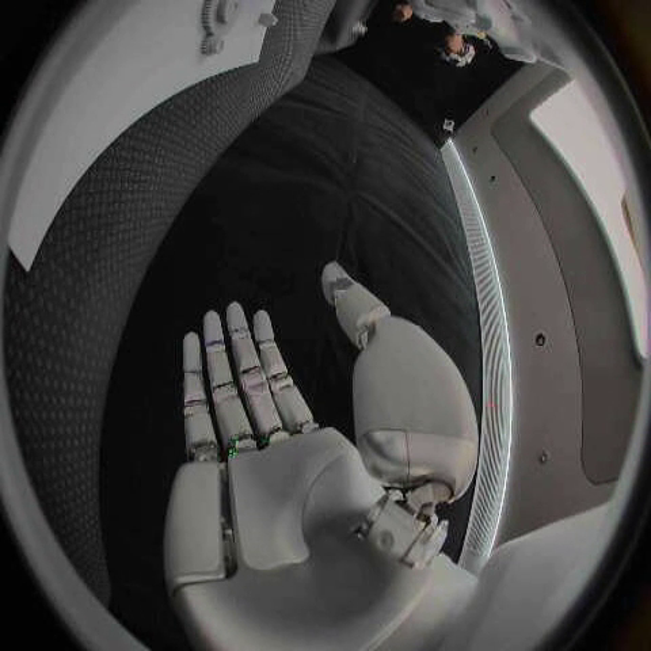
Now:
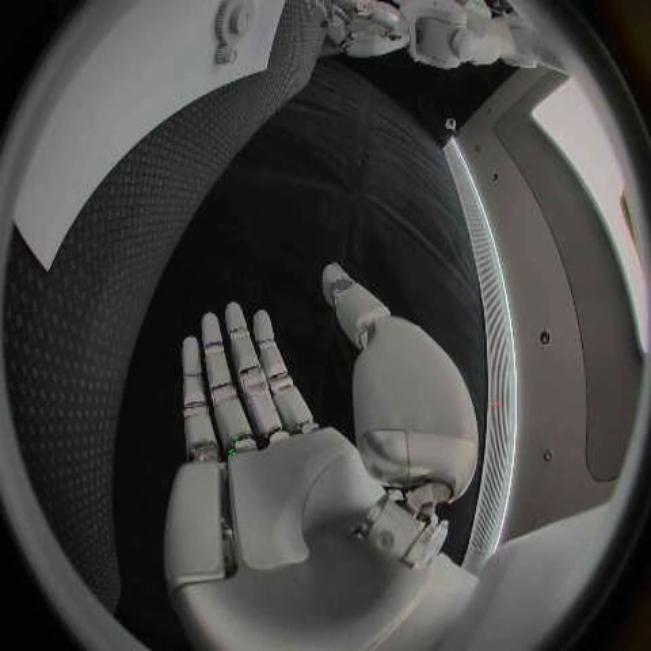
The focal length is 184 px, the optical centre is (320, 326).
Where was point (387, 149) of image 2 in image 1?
[384, 149]
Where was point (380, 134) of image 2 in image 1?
[377, 134]
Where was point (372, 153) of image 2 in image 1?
[368, 152]
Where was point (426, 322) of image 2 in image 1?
[425, 322]
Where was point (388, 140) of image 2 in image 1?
[385, 139]
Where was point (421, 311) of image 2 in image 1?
[416, 312]
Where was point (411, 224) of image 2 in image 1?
[407, 224]
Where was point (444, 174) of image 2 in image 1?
[441, 174]
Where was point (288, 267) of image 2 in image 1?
[281, 266]
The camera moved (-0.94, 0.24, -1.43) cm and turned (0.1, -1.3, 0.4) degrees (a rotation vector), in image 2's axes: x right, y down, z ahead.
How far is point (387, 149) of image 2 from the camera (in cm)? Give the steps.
Same point in image 1: (384, 149)
Lens distortion: too large to triangulate
Estimated depth ≈ 108.2 cm
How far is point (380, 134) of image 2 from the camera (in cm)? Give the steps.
Same point in image 1: (377, 134)
Lens distortion: too large to triangulate
Estimated depth ≈ 110.5 cm
